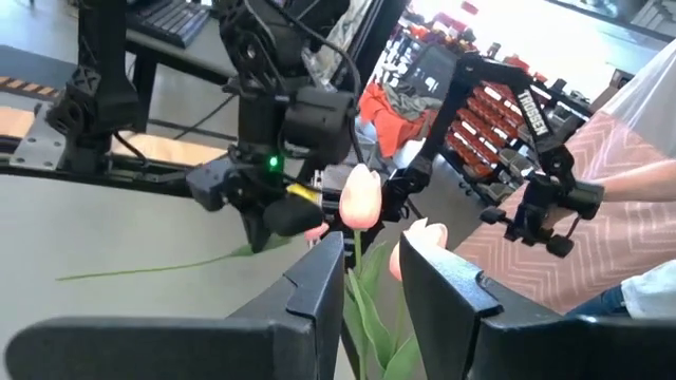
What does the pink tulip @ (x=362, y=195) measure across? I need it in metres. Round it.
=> About 0.03 m.
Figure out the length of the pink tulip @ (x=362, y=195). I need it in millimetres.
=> About 51 mm.
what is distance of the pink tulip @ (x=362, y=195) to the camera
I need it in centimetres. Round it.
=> About 26 cm.
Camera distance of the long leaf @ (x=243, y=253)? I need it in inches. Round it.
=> About 21 in.
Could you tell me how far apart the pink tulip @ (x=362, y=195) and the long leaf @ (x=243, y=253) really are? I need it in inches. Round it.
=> About 13 in.
